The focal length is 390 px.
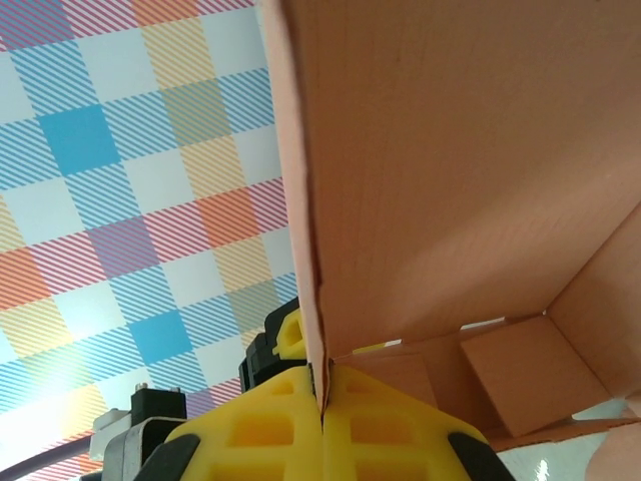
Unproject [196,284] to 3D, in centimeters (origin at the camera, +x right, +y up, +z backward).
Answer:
(-20.8, -7.3, -68.5)

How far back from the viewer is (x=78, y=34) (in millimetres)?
547

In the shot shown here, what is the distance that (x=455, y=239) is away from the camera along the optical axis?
107 mm

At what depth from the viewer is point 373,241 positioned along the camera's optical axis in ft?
0.316

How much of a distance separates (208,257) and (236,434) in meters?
0.634

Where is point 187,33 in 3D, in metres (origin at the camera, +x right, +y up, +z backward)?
(-0.191, 0.311, -0.583)

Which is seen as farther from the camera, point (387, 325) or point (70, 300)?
point (70, 300)

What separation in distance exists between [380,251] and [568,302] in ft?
0.314

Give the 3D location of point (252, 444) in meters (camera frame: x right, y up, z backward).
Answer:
(-0.011, -0.036, -0.070)

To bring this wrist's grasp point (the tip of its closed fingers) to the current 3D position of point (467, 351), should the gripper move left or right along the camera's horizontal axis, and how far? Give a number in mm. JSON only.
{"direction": "right", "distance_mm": 55}

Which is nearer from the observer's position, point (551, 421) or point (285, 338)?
point (551, 421)

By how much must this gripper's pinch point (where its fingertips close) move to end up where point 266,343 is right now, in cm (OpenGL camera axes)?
(-2.8, -2.0, -12.3)

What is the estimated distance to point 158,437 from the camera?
154 millimetres

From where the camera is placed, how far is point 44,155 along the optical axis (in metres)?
0.574

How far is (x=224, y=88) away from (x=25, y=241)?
385mm

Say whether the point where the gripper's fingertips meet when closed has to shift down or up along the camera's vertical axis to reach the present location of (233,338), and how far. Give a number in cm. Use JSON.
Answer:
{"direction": "down", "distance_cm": 14.4}

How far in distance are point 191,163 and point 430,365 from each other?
0.572 metres

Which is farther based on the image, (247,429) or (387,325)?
(387,325)

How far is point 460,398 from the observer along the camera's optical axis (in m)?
0.141

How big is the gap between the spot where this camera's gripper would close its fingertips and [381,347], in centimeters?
5.5

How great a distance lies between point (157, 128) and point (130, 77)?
79 mm

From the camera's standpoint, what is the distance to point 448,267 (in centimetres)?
11.6

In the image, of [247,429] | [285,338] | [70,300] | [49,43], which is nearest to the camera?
[247,429]

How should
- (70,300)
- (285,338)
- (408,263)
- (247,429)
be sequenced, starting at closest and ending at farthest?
(247,429), (408,263), (285,338), (70,300)

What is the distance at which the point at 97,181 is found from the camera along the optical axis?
602 millimetres

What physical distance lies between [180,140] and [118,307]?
0.297 m

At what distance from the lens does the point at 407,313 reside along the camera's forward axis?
130 mm
